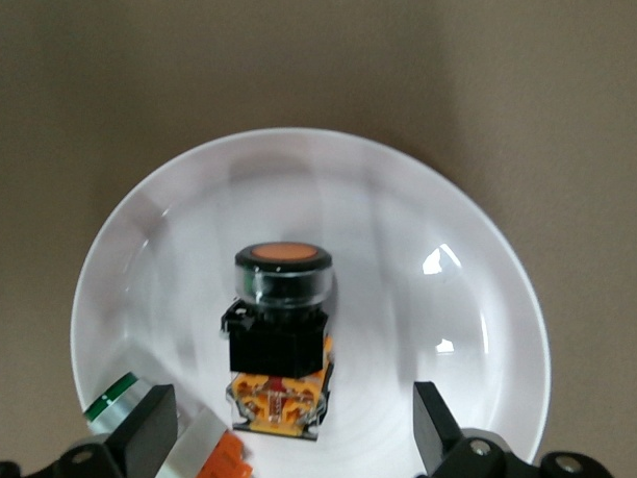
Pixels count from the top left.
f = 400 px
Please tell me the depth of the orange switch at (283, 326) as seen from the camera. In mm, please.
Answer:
Around 137 millimetres
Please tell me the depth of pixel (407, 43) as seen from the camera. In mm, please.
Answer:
Around 145 millimetres
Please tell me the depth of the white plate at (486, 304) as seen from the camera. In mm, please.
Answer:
Around 149 millimetres
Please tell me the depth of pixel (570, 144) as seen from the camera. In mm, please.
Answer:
Around 142 millimetres
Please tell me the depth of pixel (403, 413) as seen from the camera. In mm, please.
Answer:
Around 164 millimetres
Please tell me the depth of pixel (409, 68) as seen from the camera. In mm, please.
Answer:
Around 147 millimetres
